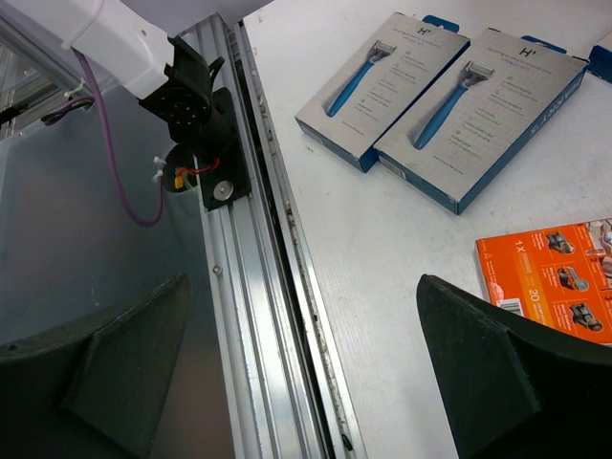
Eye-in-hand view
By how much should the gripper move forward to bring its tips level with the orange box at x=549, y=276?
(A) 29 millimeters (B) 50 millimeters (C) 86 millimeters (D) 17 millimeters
C
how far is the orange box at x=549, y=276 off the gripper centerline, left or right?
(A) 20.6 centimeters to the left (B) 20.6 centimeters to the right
B
